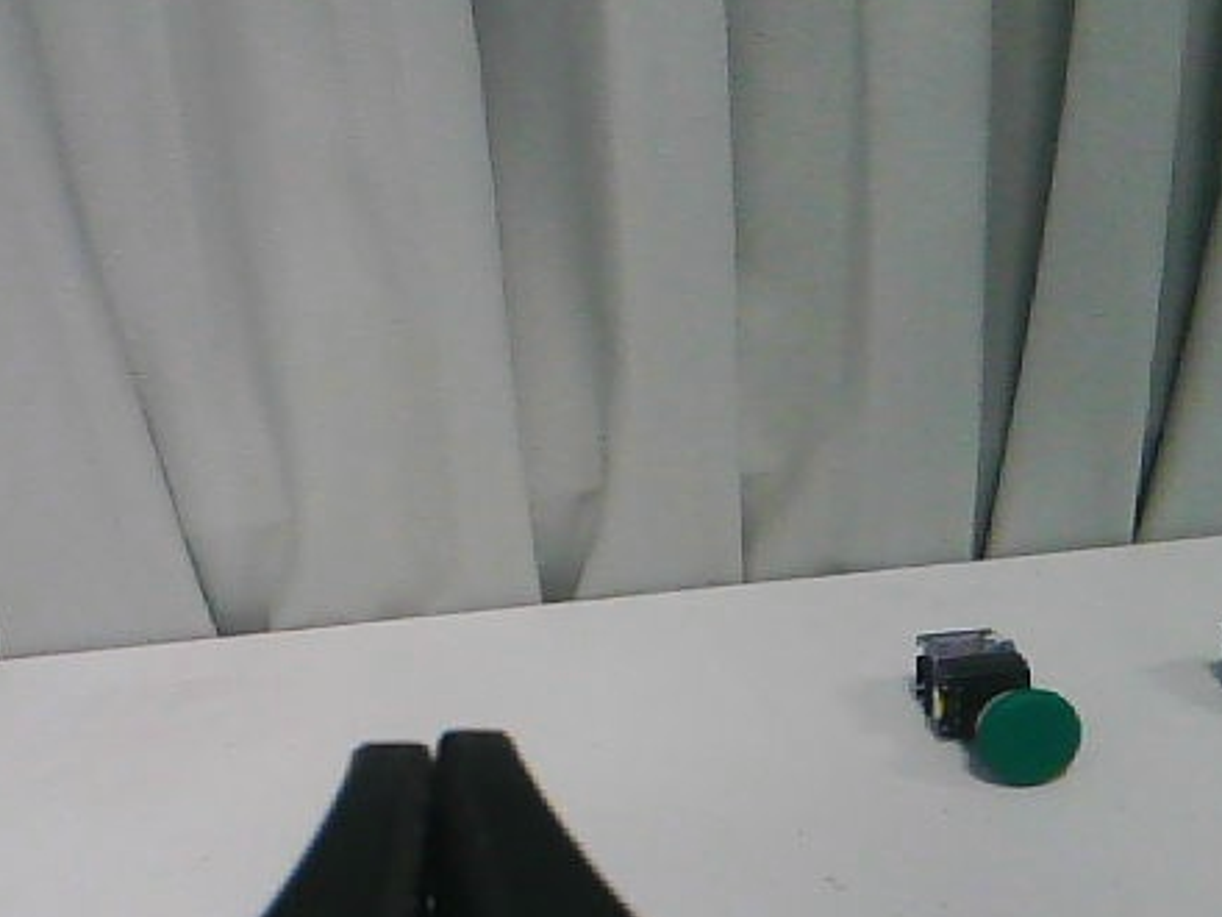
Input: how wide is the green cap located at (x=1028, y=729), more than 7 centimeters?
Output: No
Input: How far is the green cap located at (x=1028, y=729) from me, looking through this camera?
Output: Roughly 50.4 centimeters from the viewpoint.
